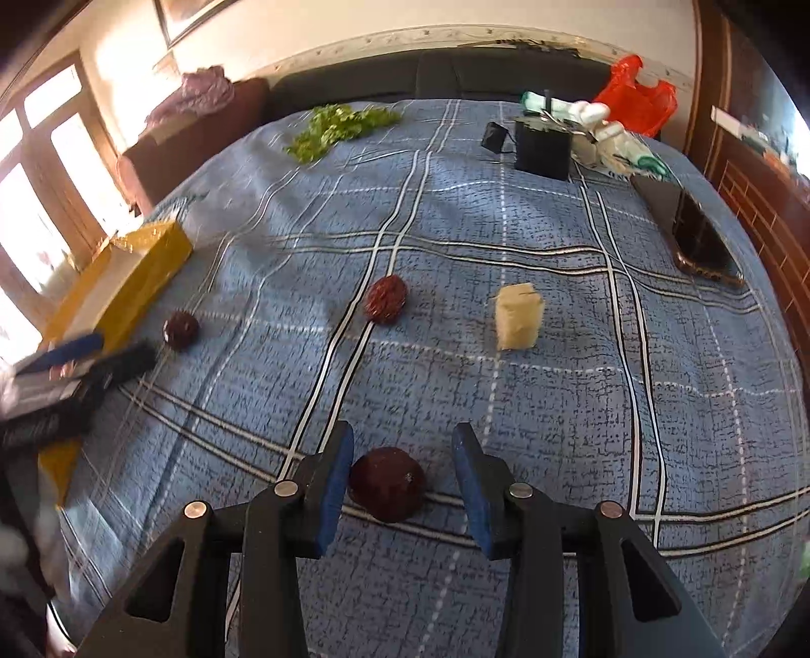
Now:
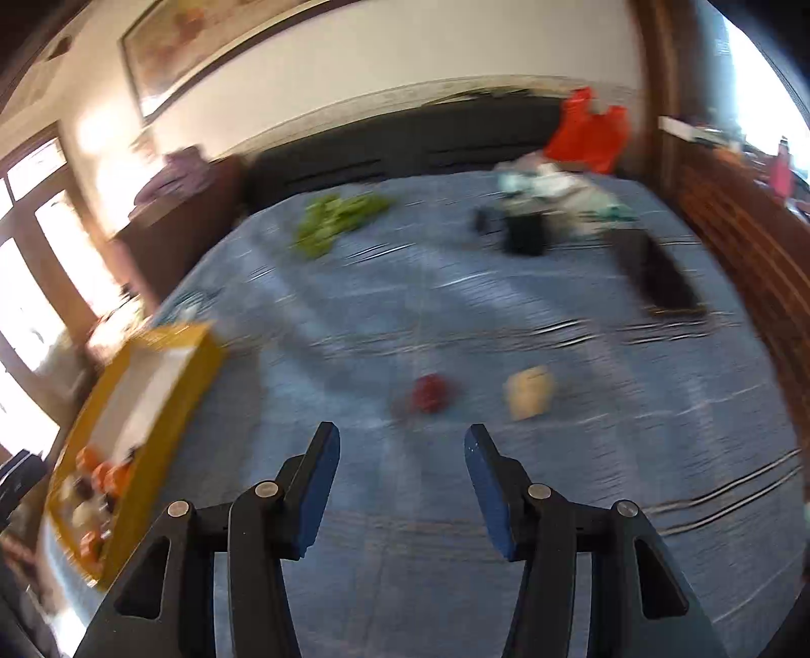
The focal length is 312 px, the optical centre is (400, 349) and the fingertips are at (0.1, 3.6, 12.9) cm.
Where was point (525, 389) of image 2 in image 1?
[512, 313]
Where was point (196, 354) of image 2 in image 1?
[156, 248]
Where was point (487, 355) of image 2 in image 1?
[472, 266]
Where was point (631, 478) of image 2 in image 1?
[634, 463]
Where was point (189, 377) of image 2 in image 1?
[145, 271]
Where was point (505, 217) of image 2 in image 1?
[524, 131]
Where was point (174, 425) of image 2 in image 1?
[121, 321]
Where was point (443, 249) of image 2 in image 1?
[447, 157]
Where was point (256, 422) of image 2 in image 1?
[199, 318]
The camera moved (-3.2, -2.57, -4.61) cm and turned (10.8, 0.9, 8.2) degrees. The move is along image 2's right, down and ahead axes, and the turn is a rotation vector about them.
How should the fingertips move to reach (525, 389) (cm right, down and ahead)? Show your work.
Same point in image 1: (512, 313)
Lens distortion: too large to triangulate
Depth ≈ 18.5 cm
Right of the camera ≈ 8.0 cm
Down from the camera ≈ 2.5 cm
From the fingertips = (right, down, depth) - fingertips = (8.0, 2.5, 18.5) - (0.1, 3.6, 12.9) = (7.9, -1.1, 5.6) cm
Between the fingers? no
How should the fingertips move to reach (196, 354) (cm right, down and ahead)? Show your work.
Same point in image 1: (156, 248)
Lens distortion: too large to triangulate
Depth ≈ 26.8 cm
Right of the camera ≈ -20.8 cm
Down from the camera ≈ 0.5 cm
From the fingertips = (right, down, depth) - fingertips = (-20.8, 0.5, 26.8) - (0.1, 3.6, 12.9) = (-20.9, -3.1, 13.9) cm
Between the fingers? no
